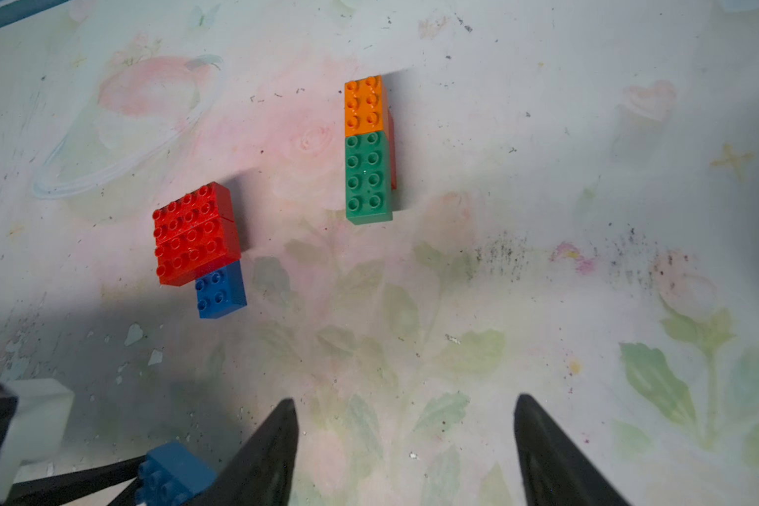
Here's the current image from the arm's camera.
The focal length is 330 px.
<question>With y measured upward from the image's bottom edge, which of the small blue brick near (219, 288) or the green brick near (368, 148) comes first when sorting by y ascending?</question>
<answer>the small blue brick</answer>
<question>If I tell you to grab whichever is farther left in the image, which do you take, the small blue brick near (219, 288) or the orange brick near (364, 94)?</question>
<answer>the small blue brick</answer>
<question>From the camera's view, to catch the small blue brick near (219, 288) before it topples sideways into the green brick near (368, 148), put the support on its right or left side?</question>
<answer>right</answer>
